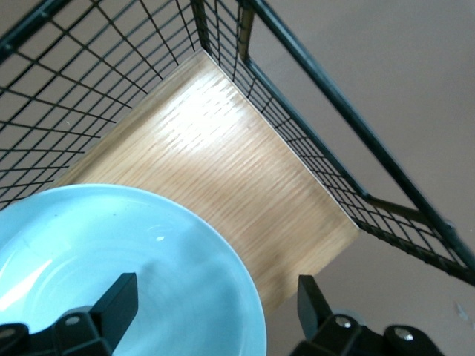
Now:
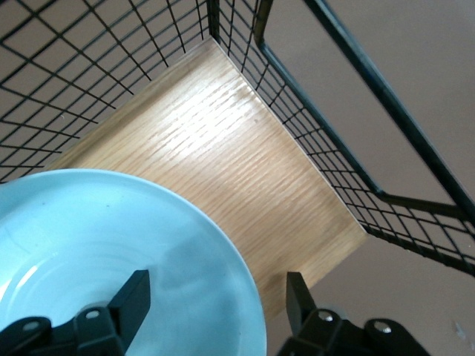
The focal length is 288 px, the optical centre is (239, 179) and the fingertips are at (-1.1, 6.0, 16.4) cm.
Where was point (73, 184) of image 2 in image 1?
[81, 197]
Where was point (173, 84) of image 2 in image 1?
[168, 97]
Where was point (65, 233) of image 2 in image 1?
[77, 242]
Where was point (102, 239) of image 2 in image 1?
[112, 244]
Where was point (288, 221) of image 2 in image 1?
[284, 221]
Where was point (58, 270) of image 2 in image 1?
[73, 275]
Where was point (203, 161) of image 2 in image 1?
[201, 168]
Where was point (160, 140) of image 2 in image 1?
[159, 150]
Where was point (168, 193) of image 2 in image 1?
[168, 202]
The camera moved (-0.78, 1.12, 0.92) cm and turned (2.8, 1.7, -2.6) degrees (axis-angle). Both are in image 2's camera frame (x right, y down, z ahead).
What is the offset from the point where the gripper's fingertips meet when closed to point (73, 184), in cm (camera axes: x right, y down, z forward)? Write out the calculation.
Same point in image 1: (81, 197)
Lens distortion: small
With the camera's turn undone = (81, 197) rotated by (-2.8, -1.7, 2.6) degrees = (68, 204)
Parallax in y = 204 - 184 = 20 px
Pixels from centre = 204 - 179 = 25 px
Depth = (focal length × move down - pixels from centre × move ahead) / parallax = (288 × 1.12 - 25 × 0.92) / 20 = (322.56 - 23) / 20 = 299.56 / 20 = 15.0 cm
Right of the camera = (x - centre x) × depth / focal length = (73 - 239) × 15.0 / 288 = -8.6 cm
Down from the camera = (y - centre y) × depth / focal length = (184 - 179) × 15.0 / 288 = 0.3 cm
Offset = (right, down, depth) - fingertips = (-8.6, 0.3, 15.0) - (-1.1, 6.0, 16.4) = (-7.5, -5.7, -1.4) cm
If I closed now, would that point be between the fingertips? no
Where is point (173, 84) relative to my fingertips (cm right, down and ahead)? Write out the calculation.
Same point in image 1: (168, 97)
Lens distortion: small
With the camera's turn undone = (168, 97) rotated by (-2.8, -1.7, 2.6) degrees = (163, 108)
Parallax in y = 108 - 84 = 24 px
Pixels from centre = 108 - 179 = -71 px
Depth = (focal length × move down - pixels from centre × move ahead) / parallax = (288 × 1.12 - (-71) × 0.92) / 24 = (322.56 - (-65.32)) / 24 = 387.88 / 24 = 16.2 cm
Right of the camera = (x - centre x) × depth / focal length = (173 - 239) × 16.2 / 288 = -3.7 cm
Down from the camera = (y - centre y) × depth / focal length = (84 - 179) × 16.2 / 288 = -5.3 cm
Offset = (right, down, depth) - fingertips = (-3.7, -5.3, 16.2) - (-1.1, 6.0, 16.4) = (-2.6, -11.3, -0.2) cm
If I closed now, would that point be between the fingertips? no
